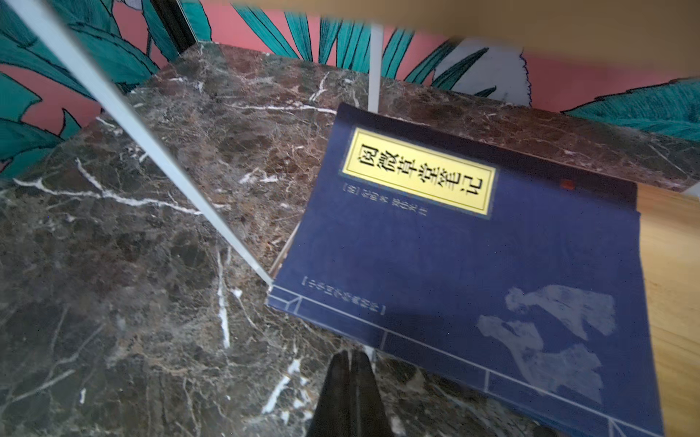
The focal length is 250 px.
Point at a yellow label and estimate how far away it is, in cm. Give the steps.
Pixel: (387, 161)
Endpoints: (349, 151), (491, 192)
Apparent span = sqrt((491 - 349)^2 + (192 - 151)^2) = 148 px
Physical span: about 9.2 cm
Distance = focal length * physical span / apparent span = 250 * 9.2 / 148 = 15.5 cm
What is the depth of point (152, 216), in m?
0.267
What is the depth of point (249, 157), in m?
0.303
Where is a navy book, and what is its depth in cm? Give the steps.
Pixel: (463, 255)
Endpoints: (459, 381), (543, 160)
Apparent span = sqrt((543 - 459)^2 + (381 - 160)^2) = 236 px
Physical span: about 13.3 cm
Distance = focal length * physical span / apparent span = 250 * 13.3 / 236 = 14.1 cm
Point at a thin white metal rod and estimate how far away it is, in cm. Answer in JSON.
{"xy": [57, 37], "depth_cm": 4.9}
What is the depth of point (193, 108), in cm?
35.9
